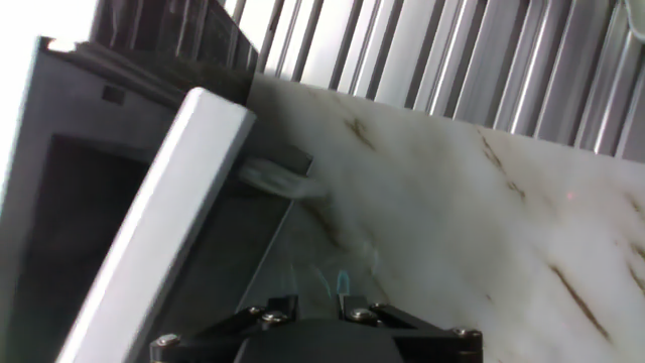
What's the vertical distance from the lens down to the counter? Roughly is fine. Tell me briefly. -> It's 18 in up.
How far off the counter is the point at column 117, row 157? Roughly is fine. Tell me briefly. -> It's 7 in up.
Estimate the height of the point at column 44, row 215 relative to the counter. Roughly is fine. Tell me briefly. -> It's 9 in up.
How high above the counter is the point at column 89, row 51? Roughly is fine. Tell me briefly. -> It's 10 in up.
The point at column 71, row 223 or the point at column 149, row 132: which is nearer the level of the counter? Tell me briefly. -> It's the point at column 149, row 132.
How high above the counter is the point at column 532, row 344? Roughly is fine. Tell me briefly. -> It's 0 in up.
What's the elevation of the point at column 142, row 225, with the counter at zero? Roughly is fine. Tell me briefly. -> Its height is 11 in.
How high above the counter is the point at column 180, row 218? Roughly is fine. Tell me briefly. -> It's 10 in up.
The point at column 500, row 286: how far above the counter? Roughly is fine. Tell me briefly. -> Its height is 0 in.
